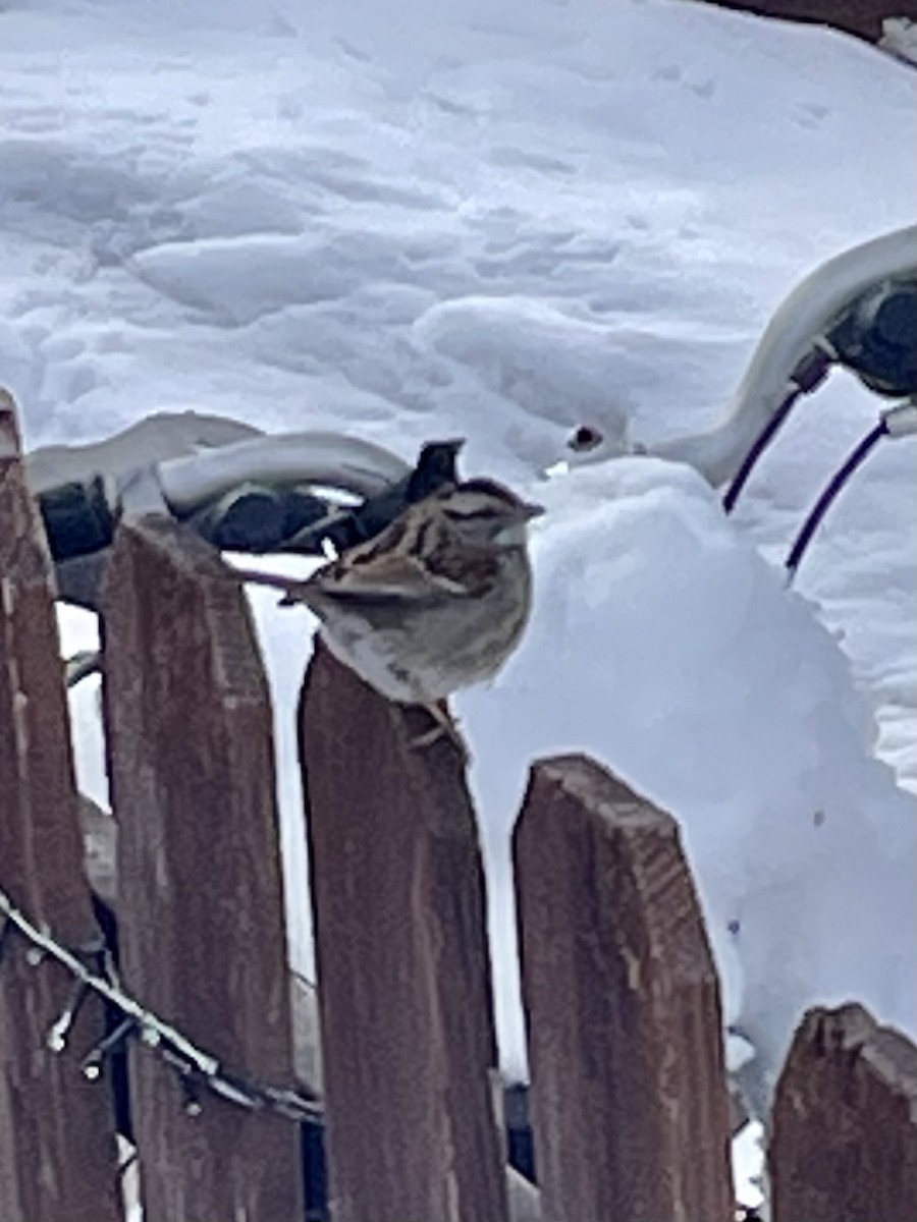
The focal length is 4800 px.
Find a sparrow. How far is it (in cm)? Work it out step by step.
Location: (428, 594)
Edges: (332, 653), (543, 511)
Size in the image = √((543 − 332)² + (653 − 511)²) = 254 px
Real size ≈ 11.0 cm
Depth = focal length × real size ÷ size in the image = 4800 × 11.0 ÷ 254 = 207.9 cm
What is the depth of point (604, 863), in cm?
184.8
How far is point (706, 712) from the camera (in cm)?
246.2
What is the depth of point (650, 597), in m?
2.476
